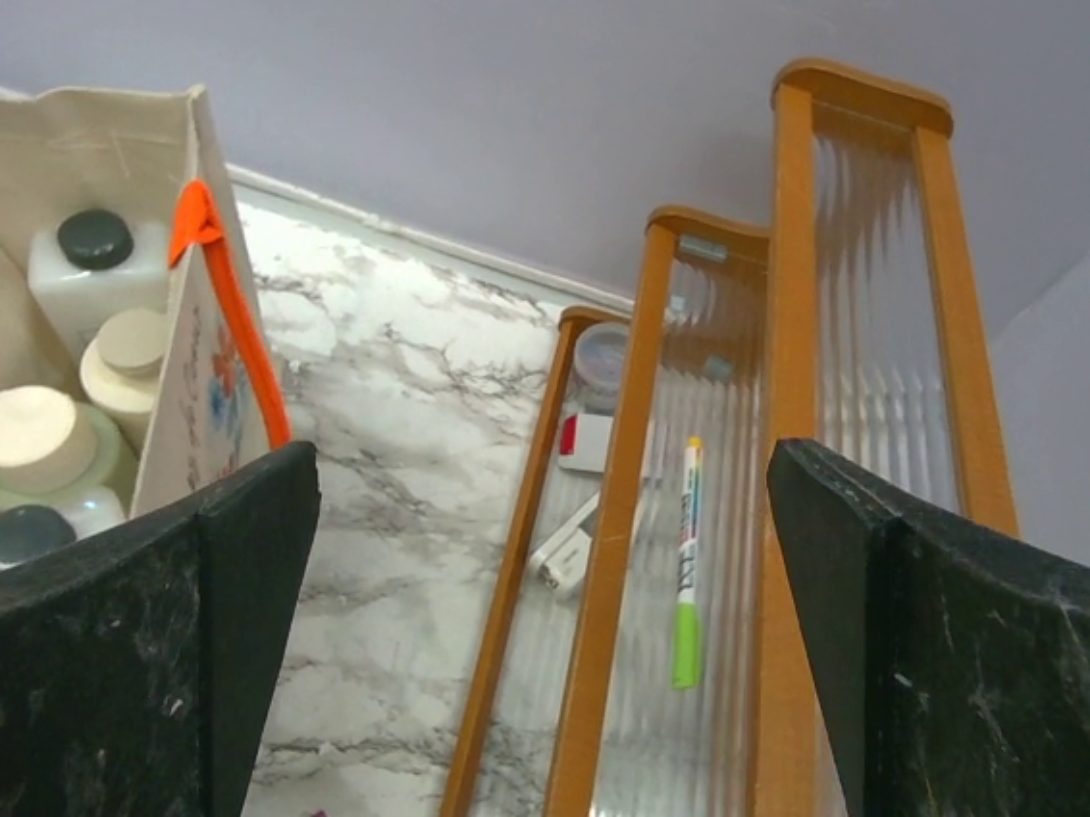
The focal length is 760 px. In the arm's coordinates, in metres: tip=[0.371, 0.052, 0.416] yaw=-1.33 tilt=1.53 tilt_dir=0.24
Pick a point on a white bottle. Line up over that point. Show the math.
White bottle: at (99, 266)
Going straight down, the gripper lands at: (434, 776)
Error right in the image ~ -0.221 m
Error up in the image ~ 0.227 m
Image right, in the arm's axes = (cos(yaw), sin(yaw)) = (cos(-1.33), sin(-1.33)) = (0.238, -0.971)
Image up, in the arm's axes = (-sin(yaw), cos(yaw)) = (0.971, 0.238)
Move = error right * image right + error up * image up = -0.221 * (0.238, -0.971) + 0.227 * (0.971, 0.238) = (0.168, 0.269) m
Goal = tip + move = (0.371, 0.052) + (0.168, 0.269) = (0.539, 0.321) m
Length of the move = sqrt(0.168**2 + 0.269**2) = 0.317 m
Lined up to begin with (within 0.02 m)? 0.317 >= 0.02, so no
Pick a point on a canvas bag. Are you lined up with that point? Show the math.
Canvas bag: at (60, 153)
Going straight down, the gripper lands at: (434, 776)
Error right in the image ~ -0.232 m
Error up in the image ~ 0.251 m
Image right, in the arm's axes = (cos(yaw), sin(yaw)) = (cos(-1.33), sin(-1.33)) = (0.238, -0.971)
Image up, in the arm's axes = (-sin(yaw), cos(yaw)) = (0.971, 0.238)
Move = error right * image right + error up * image up = -0.232 * (0.238, -0.971) + 0.251 * (0.971, 0.238) = (0.189, 0.285) m
Goal = tip + move = (0.371, 0.052) + (0.189, 0.285) = (0.560, 0.337) m
Length of the move = sqrt(0.189**2 + 0.285**2) = 0.342 m
Lined up (within 0.02 m)? 0.342 >= 0.02, so no
